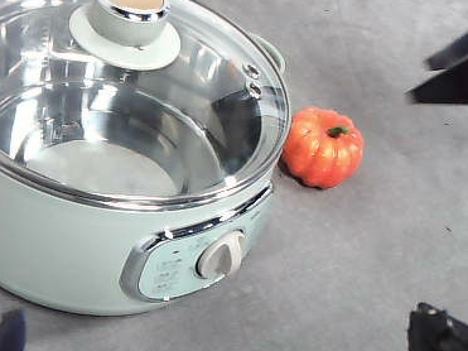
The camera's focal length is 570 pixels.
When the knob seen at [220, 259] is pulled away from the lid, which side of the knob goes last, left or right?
Left
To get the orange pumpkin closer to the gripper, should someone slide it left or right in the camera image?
Left
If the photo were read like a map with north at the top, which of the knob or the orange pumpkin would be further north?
The orange pumpkin
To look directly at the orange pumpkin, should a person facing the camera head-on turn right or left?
Left
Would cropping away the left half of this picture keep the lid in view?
No
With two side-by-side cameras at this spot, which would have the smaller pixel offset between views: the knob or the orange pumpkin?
The orange pumpkin
